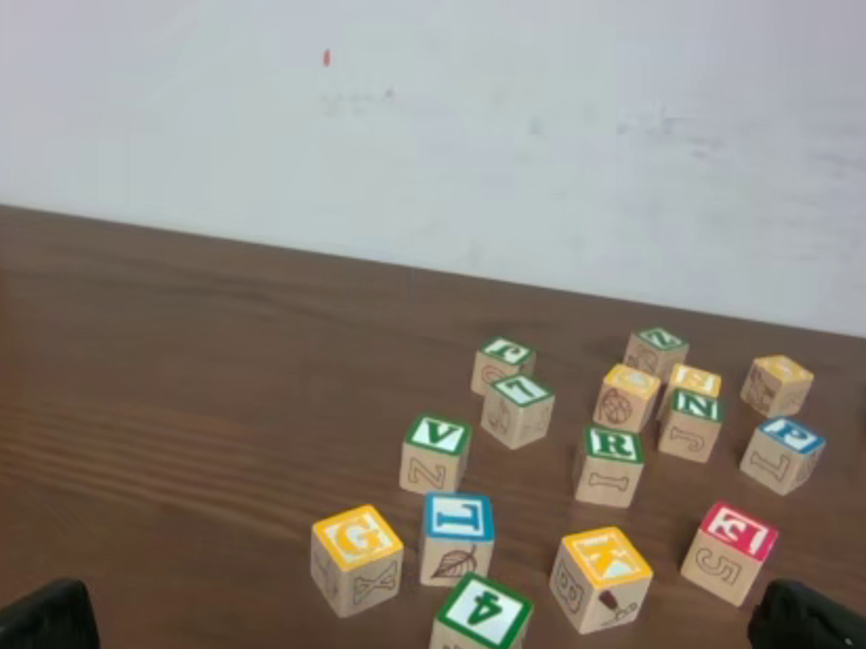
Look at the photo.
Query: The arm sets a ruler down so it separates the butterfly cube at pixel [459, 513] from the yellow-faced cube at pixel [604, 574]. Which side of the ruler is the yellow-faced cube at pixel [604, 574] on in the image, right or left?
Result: Right
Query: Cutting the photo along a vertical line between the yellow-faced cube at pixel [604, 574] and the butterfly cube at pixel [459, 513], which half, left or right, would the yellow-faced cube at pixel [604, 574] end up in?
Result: Right
